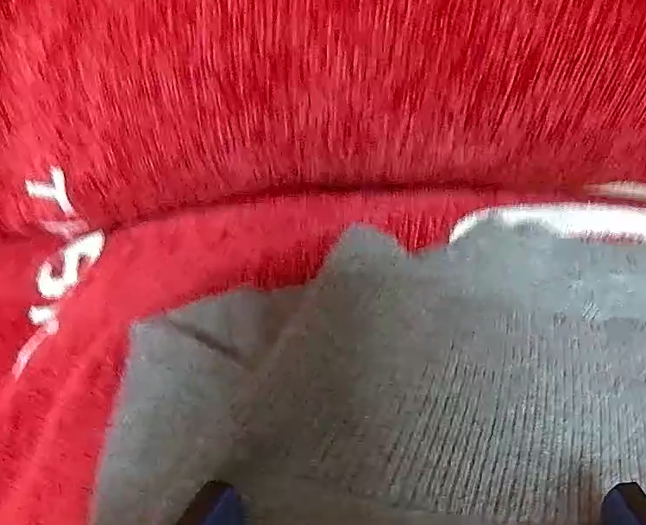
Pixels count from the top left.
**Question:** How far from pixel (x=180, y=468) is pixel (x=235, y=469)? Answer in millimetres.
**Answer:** ~14 mm

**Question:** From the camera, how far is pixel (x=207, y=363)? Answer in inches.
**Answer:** Pixel (x=207, y=363) sits about 5.8 in away.

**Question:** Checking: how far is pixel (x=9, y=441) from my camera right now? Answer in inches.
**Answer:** Roughly 6.5 in from the viewpoint.

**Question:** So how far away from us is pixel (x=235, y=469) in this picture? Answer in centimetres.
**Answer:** Depth: 12.4 cm.

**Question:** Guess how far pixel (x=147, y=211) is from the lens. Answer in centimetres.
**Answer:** Looks like 22.0 cm.

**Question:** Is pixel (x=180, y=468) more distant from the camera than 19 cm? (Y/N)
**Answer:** N.

